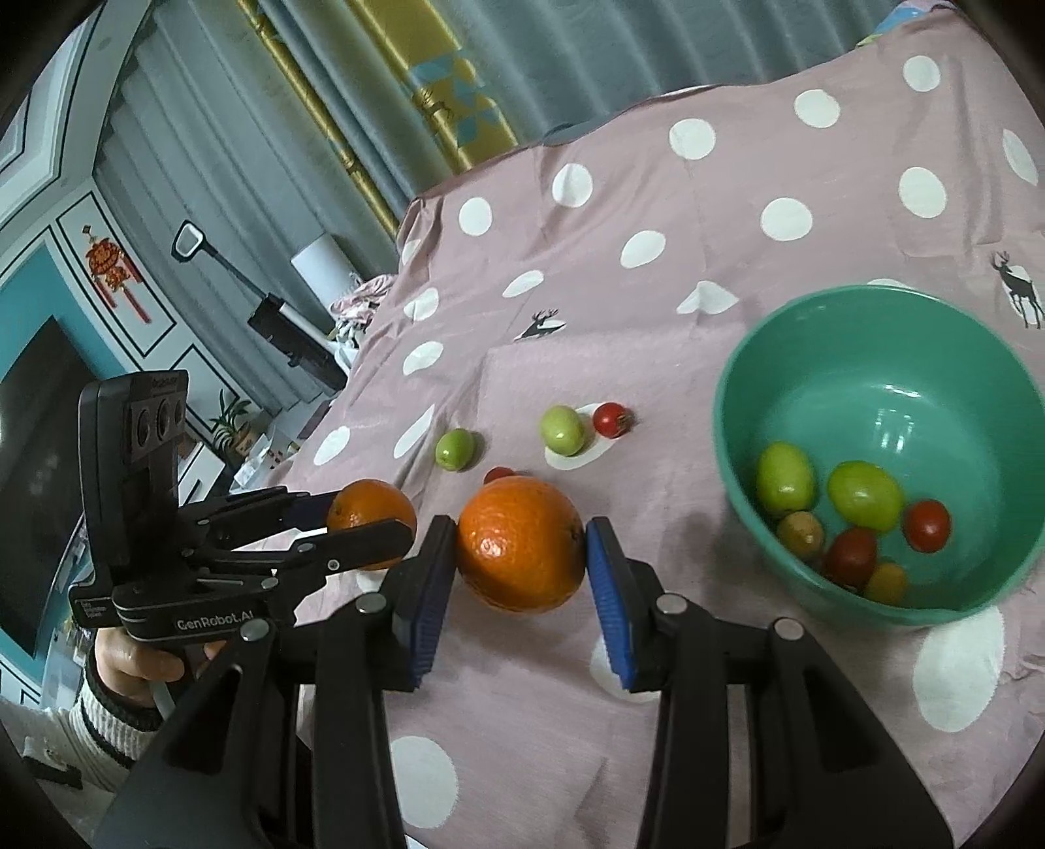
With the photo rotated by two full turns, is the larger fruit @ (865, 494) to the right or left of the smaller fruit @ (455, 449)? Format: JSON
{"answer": "right"}

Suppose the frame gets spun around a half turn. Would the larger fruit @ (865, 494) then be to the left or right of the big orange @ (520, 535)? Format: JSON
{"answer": "left"}

